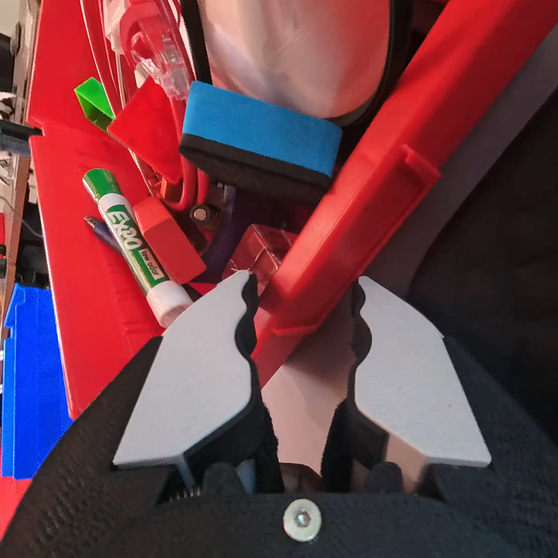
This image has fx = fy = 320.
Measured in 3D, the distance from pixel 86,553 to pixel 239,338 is 5.5 centimeters.
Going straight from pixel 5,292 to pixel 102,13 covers 231.9 centimeters.
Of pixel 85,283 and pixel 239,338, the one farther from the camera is pixel 85,283.
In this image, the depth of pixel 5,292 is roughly 195.8 centimeters.
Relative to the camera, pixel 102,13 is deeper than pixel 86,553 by 12.2 centimeters.
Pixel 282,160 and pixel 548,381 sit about 10.3 centimeters from each other.
